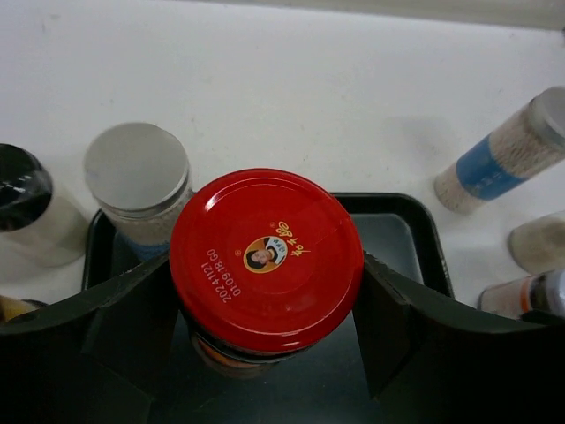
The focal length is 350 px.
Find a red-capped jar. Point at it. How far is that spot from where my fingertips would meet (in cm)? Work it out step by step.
Where the fingertips would meet: at (264, 255), depth ~ 14.9 cm
Red-capped jar: at (267, 251), depth ~ 11.5 cm
Forward = object depth - fingertip depth = 11.5 - 14.9 = -3.4 cm
Right of the fingertips ~ 0.2 cm
Down from the fingertips ~ -0.5 cm
Straight-line distance = sqrt(forward**2 + right**2 + down**2) = sqrt((-3.4)**2 + 0.2**2 + (-0.5)**2) = 3.4 cm
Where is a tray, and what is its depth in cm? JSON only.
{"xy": [319, 386], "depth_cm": 30.7}
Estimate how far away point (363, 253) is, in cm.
12.4
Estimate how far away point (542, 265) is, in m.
0.371
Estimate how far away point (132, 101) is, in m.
0.388
